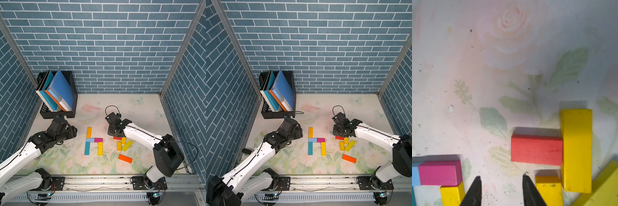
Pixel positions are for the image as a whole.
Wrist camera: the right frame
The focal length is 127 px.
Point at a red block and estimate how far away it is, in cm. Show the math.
Pixel: (537, 150)
Edges: (511, 148), (562, 151)
Size in the image = sqrt((562 - 511)^2 + (151 - 148)^2) = 51 px
Real size ≈ 6.0 cm
Distance from the camera = focal length * real size / size in the image = 127 * 6.0 / 51 = 14.9 cm
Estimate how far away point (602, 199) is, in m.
0.143
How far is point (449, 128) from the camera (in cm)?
18.9
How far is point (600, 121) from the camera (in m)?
0.151
